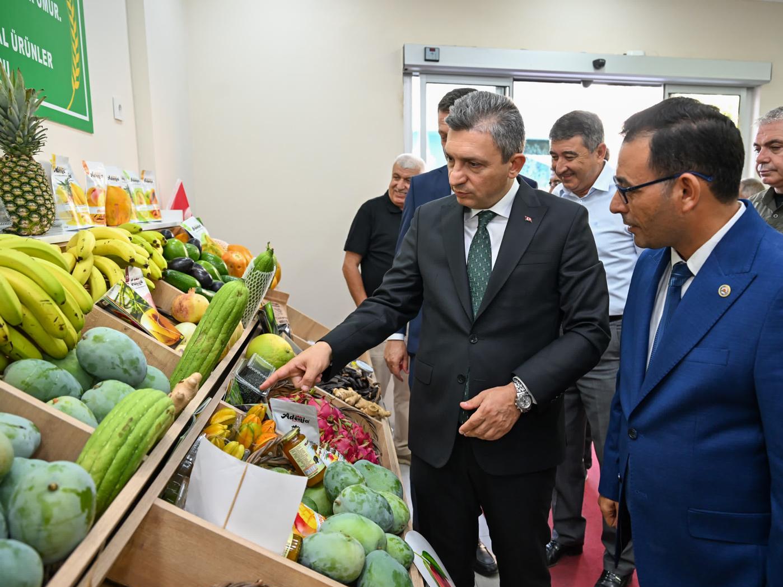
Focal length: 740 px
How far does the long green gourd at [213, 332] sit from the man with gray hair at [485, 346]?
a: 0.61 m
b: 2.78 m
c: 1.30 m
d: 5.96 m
a: 0.61 m
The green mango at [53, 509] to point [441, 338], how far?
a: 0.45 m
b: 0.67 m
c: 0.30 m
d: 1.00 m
d: 1.00 m
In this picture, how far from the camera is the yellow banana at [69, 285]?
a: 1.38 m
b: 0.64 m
a: 1.38 m
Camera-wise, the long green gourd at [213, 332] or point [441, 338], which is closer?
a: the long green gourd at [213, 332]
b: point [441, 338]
a: the long green gourd at [213, 332]
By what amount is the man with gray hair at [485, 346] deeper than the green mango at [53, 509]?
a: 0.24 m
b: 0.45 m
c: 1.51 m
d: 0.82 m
d: 0.82 m
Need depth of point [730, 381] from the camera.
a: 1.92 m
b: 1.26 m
b: 1.26 m
